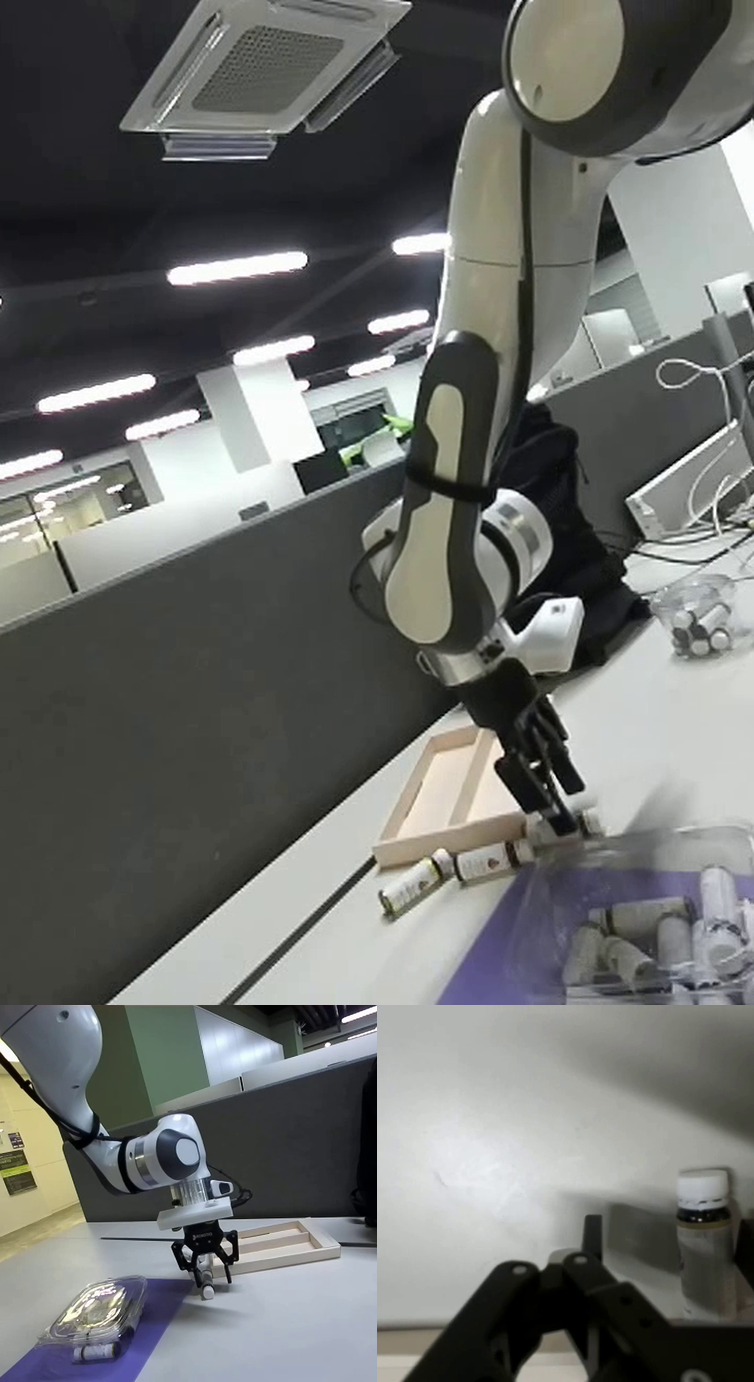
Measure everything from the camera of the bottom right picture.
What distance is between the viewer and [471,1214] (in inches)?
7.58

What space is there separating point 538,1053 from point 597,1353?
0.424ft

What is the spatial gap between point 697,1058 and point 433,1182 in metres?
0.14

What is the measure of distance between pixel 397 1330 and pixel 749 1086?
0.698 feet

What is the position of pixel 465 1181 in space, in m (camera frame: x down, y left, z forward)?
(-0.006, 0.047, 0.190)

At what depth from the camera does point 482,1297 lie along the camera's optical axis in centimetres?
10.5

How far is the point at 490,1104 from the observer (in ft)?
0.59

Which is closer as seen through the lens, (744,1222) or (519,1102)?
(744,1222)

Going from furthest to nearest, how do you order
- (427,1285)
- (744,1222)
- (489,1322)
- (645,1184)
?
(427,1285), (645,1184), (744,1222), (489,1322)

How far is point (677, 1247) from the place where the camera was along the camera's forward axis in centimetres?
18.3

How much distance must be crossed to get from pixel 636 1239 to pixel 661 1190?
2.7 centimetres

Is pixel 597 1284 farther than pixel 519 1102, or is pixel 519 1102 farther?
pixel 519 1102

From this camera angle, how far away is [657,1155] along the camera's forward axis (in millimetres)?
176

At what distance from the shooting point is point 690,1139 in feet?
0.57

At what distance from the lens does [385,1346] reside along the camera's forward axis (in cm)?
20.4

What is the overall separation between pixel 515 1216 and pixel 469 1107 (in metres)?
0.06

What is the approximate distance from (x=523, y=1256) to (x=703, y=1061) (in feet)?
0.41

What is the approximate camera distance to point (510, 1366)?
10.5cm

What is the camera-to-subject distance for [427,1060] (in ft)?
0.59

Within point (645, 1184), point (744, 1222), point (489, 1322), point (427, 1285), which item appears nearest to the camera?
point (489, 1322)

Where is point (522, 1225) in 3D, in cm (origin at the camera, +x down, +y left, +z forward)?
(1.5, 2.1, 19.0)

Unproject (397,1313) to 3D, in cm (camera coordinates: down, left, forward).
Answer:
(6.2, 8.6, 20.7)

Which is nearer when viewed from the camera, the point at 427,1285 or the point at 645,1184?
the point at 645,1184
